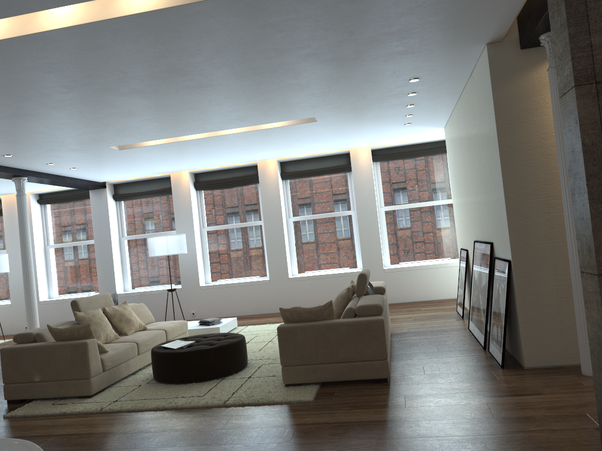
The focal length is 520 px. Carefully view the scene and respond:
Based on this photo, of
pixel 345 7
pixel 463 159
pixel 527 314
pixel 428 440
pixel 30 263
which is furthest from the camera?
pixel 30 263

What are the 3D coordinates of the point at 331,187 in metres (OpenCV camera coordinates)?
(0.61, -0.77, 10.45)

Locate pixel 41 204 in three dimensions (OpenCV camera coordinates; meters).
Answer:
(-5.72, -0.46, 11.48)

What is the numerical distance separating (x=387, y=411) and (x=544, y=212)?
230cm

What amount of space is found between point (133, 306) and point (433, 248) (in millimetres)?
5619

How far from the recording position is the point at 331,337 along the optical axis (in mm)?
4796

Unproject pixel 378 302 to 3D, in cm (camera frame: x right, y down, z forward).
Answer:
(75, 75, 504)

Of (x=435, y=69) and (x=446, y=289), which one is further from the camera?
(x=446, y=289)

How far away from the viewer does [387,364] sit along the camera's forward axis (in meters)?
4.72

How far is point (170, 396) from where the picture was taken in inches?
197

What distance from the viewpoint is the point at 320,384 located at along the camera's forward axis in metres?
4.92

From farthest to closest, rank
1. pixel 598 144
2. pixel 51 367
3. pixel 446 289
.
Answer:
1. pixel 446 289
2. pixel 51 367
3. pixel 598 144

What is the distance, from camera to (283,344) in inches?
192

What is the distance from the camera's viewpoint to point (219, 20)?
3.73 metres

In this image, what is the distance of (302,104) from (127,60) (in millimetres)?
2438

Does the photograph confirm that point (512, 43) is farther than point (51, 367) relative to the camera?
No

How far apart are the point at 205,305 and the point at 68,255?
3.43 meters

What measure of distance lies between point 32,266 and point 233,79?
18.3 ft

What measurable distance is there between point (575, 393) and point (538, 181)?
1.85 meters

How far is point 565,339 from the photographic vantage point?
15.3ft

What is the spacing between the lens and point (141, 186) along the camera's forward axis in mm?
11054

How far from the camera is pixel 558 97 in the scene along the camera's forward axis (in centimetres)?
439

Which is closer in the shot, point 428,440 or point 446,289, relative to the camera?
point 428,440
